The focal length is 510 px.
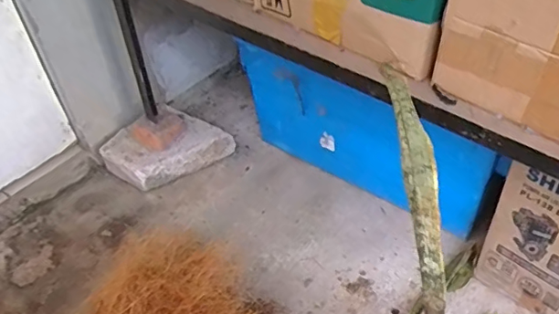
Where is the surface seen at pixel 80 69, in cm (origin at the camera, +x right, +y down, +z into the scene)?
(-42.2, -18.0, 115.5)

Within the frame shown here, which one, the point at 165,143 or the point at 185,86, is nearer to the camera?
the point at 165,143

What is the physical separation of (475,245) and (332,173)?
1.158 ft

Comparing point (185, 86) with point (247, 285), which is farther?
point (185, 86)

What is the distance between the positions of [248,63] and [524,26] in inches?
26.12

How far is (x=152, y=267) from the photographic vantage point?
0.86m

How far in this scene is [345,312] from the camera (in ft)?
2.92

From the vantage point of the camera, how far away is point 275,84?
3.531ft

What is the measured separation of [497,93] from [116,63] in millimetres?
818

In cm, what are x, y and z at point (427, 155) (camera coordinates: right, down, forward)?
(11.8, 0.0, 40.6)

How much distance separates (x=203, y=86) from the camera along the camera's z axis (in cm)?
142.3

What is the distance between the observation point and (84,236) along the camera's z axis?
1.11 metres

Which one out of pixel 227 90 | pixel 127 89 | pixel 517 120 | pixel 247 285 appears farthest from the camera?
pixel 227 90

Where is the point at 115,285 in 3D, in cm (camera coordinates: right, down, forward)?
(-27.0, 21.4, 84.2)

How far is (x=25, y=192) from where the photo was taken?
3.882 ft

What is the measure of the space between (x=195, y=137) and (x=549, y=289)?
0.78 meters

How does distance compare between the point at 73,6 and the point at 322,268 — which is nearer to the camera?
the point at 322,268

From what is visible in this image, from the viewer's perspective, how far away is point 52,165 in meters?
1.20

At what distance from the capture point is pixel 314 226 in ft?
3.43

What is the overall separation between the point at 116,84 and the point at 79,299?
0.48 metres

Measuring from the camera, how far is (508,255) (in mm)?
825

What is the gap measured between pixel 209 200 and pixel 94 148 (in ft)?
1.01

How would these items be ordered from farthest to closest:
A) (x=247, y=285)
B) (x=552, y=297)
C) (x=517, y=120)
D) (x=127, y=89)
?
(x=127, y=89) → (x=247, y=285) → (x=552, y=297) → (x=517, y=120)
